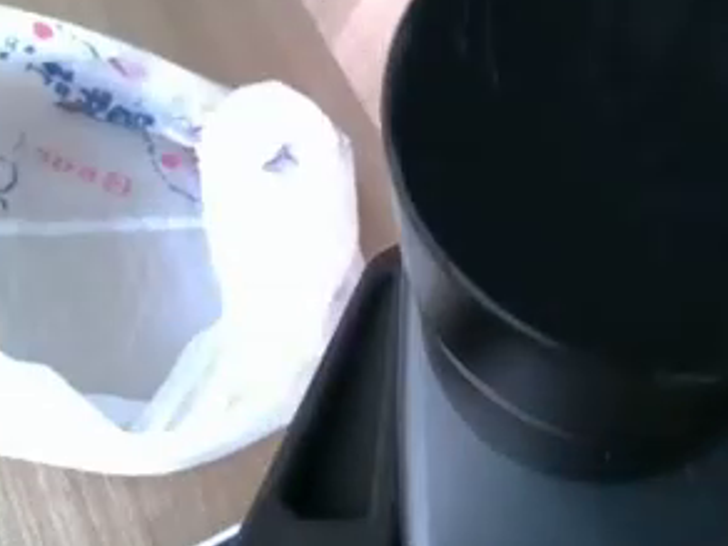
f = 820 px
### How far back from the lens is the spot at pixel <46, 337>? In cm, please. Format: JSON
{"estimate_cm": 43.6}

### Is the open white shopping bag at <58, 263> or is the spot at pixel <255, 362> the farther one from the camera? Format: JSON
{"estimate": "open white shopping bag at <58, 263>"}

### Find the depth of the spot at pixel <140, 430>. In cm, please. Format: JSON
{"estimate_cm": 37.7}

